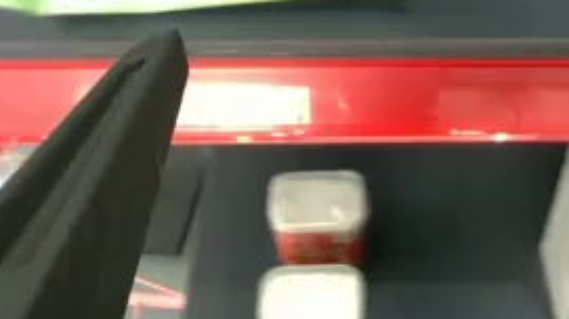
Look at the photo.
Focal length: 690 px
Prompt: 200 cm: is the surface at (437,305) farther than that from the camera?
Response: No.

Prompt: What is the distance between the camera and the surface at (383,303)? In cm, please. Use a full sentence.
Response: In camera coordinates, the surface at (383,303) has a depth of 68.3 cm.

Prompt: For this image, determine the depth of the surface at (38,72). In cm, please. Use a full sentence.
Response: From the lens, the surface at (38,72) is about 32.5 cm away.

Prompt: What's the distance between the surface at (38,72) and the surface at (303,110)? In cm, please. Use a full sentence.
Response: The vector from the surface at (38,72) to the surface at (303,110) has a length of 11.7 cm.

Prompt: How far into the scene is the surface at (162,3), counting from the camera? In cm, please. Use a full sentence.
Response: The distance between the lens and the surface at (162,3) is 32.1 cm.

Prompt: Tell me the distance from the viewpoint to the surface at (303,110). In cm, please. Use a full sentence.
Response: The camera sees the surface at (303,110) at a depth of 31.3 cm.

